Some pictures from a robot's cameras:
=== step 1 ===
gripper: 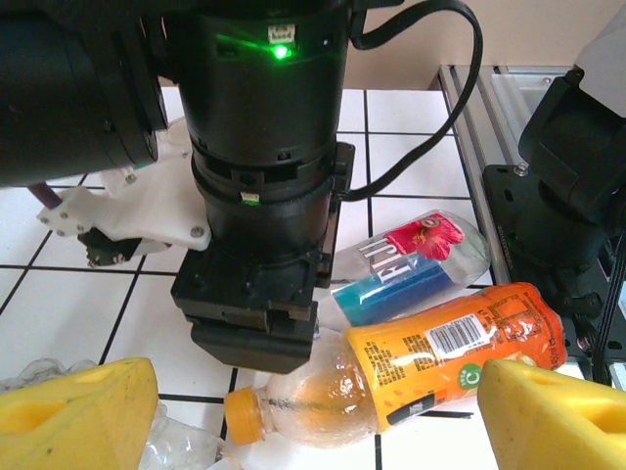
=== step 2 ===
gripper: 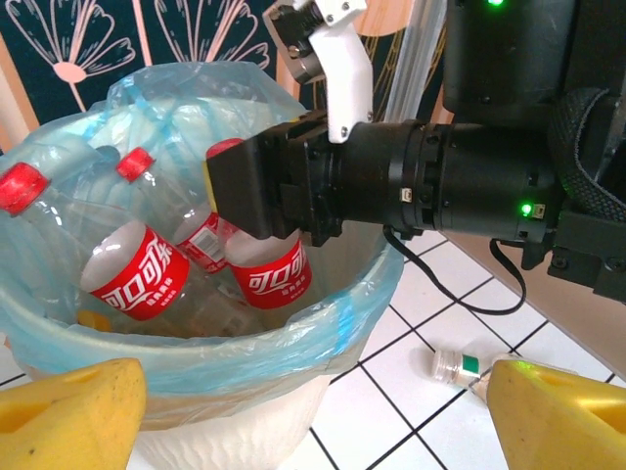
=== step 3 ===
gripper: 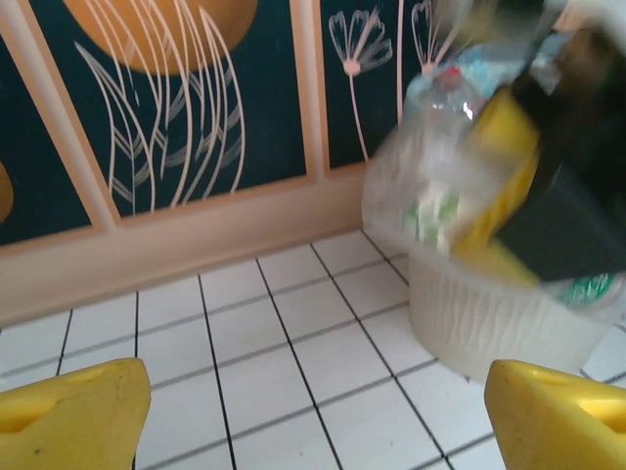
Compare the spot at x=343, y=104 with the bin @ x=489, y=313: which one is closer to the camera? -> the bin @ x=489, y=313
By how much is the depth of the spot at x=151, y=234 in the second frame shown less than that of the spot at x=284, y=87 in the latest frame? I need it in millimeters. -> 301 millimeters
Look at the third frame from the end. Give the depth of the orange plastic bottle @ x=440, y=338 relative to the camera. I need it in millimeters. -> around 224 millimeters
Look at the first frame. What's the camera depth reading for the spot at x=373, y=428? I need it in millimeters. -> around 212 millimeters
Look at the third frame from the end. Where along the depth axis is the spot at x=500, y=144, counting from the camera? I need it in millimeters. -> around 429 millimeters
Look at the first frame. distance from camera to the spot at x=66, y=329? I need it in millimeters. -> around 300 millimeters
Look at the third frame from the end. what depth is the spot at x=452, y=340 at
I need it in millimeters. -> around 223 millimeters
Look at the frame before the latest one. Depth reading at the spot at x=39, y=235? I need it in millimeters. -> around 241 millimeters
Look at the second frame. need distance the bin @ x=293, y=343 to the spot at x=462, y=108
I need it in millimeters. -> around 130 millimeters
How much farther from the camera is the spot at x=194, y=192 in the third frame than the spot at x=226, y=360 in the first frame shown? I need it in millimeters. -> 412 millimeters
